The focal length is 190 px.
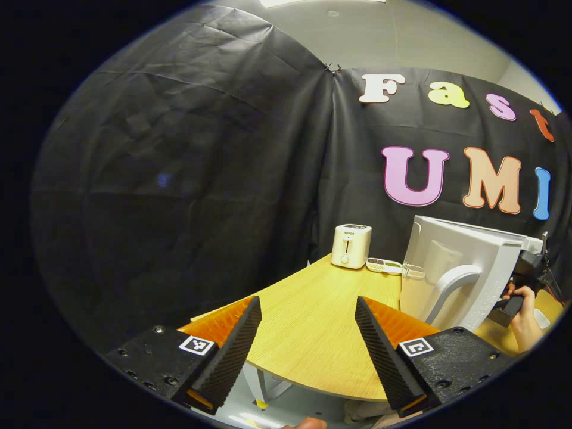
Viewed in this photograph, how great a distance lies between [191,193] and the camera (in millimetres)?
456

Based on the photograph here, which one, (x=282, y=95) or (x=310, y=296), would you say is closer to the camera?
(x=310, y=296)

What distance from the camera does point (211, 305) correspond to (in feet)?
1.701

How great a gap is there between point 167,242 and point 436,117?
1189 mm

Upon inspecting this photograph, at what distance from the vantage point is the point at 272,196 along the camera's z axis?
0.689 m

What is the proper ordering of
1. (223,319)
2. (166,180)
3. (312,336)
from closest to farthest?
(223,319) < (312,336) < (166,180)

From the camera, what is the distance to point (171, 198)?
414mm

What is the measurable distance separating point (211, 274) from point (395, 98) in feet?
4.059

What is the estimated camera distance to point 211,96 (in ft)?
1.396

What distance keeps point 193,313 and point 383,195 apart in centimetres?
91.8

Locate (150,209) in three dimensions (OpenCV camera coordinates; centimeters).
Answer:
(-32.6, -1.5, 37.3)

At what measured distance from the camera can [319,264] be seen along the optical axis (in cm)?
66.8

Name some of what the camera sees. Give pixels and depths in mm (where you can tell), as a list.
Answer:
- wooden table (309, 346): 232 mm
- cream toaster (351, 246): 616 mm
- open door (464, 263)

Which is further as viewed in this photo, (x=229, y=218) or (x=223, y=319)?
(x=229, y=218)

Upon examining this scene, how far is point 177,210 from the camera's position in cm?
43.1

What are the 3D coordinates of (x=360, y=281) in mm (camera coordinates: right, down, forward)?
(223, 233, 515)

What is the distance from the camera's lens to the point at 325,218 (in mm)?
906

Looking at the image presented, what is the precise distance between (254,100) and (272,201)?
0.423 m
